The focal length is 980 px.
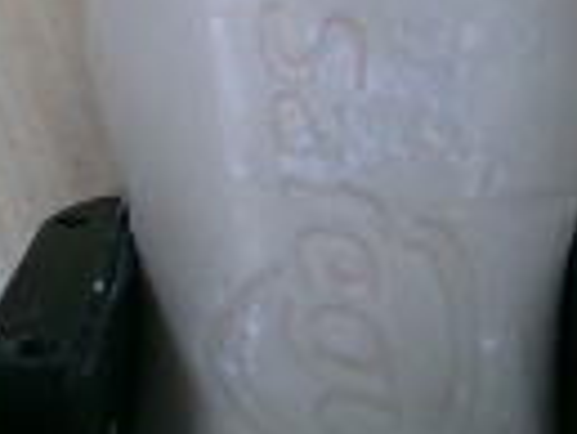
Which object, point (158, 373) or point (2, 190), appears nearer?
point (158, 373)

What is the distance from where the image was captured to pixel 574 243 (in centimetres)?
8.4

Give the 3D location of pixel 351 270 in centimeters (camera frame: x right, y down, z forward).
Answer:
(0.4, 0.4, 6.9)

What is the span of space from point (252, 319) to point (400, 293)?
0.011 metres

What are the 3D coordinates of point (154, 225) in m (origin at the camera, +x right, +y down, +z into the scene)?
(-0.010, 0.001, 0.075)

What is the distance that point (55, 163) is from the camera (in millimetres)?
110

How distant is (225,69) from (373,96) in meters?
0.011

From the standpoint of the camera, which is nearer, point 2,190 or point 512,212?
point 512,212

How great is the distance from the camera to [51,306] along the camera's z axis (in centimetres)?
7.3

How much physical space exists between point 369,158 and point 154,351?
2.4 cm

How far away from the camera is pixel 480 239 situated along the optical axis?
7.0cm

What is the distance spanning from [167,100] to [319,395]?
2.4cm

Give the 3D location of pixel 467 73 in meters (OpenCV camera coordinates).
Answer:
(0.013, -0.010, 0.070)

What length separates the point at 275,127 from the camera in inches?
2.72

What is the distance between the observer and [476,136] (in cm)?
7.0

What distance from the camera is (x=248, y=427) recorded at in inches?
2.76

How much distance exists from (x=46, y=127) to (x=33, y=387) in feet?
0.165

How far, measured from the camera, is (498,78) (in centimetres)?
7.0

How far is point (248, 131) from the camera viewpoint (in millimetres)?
69
